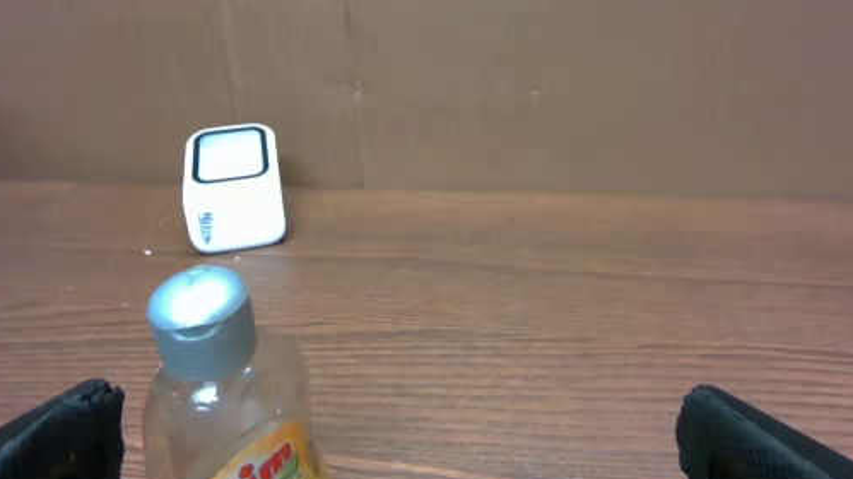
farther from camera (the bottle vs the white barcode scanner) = white barcode scanner
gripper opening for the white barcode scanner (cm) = 9
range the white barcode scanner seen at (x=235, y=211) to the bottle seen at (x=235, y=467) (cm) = 36
